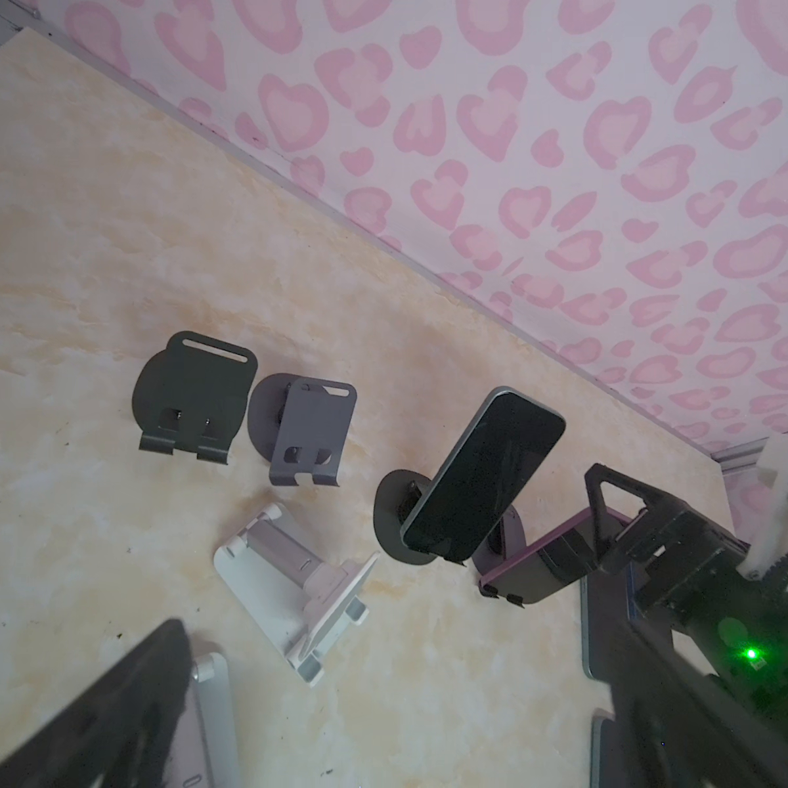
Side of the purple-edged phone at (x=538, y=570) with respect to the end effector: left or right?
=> Right.
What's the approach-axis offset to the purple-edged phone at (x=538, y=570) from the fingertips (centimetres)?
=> About 23 cm.
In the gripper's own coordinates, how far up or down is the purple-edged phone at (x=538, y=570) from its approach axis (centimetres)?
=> 23 cm down.
